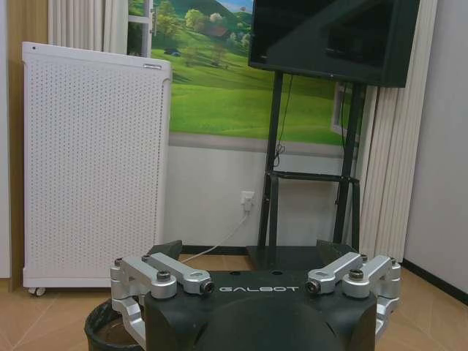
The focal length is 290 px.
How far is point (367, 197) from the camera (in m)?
1.815
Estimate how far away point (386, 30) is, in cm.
158.4
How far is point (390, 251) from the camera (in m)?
1.890
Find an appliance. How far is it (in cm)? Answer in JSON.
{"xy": [91, 161], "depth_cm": 118.6}
